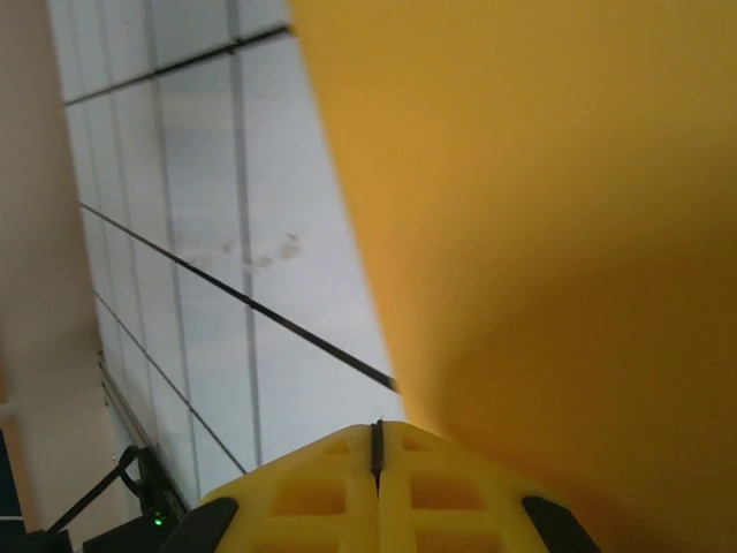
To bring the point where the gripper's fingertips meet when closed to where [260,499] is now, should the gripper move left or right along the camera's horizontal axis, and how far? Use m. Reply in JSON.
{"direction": "left", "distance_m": 0.017}

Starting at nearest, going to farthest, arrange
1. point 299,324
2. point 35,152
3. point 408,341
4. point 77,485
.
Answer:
point 408,341, point 299,324, point 35,152, point 77,485

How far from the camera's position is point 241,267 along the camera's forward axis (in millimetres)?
197

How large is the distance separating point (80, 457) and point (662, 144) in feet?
2.403

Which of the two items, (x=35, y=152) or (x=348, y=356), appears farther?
(x=35, y=152)

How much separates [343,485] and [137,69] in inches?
11.03

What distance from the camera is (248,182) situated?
0.179 metres

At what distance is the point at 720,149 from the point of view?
62 mm

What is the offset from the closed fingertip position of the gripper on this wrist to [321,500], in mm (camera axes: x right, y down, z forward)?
(-9, 0, -21)

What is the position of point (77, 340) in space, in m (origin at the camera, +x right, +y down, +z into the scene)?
(-0.359, 0.073, 0.557)

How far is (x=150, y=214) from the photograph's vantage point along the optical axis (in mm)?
291

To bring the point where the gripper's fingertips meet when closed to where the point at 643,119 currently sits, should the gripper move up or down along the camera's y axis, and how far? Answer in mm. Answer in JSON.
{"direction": "up", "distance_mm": 59}

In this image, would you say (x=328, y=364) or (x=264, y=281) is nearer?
(x=328, y=364)

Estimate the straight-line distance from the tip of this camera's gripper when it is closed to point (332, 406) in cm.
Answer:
6.8

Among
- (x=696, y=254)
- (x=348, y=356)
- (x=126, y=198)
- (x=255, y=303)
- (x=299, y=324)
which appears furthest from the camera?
(x=126, y=198)

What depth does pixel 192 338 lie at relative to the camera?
0.268 m

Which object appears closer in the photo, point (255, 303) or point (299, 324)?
point (299, 324)

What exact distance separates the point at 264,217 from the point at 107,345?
1.459 ft

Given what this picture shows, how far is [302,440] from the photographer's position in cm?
18.1

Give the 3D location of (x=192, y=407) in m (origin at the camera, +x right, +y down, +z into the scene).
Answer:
(-0.114, 0.082, 0.294)

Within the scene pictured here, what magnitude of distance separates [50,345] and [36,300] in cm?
5.9

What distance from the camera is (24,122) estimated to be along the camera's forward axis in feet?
1.539

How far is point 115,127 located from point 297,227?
0.807 feet

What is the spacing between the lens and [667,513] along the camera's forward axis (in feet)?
0.248

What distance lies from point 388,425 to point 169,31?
0.217 metres

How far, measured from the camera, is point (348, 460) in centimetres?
7.4

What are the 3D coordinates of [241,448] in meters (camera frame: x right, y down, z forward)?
(-0.066, 0.087, 0.237)
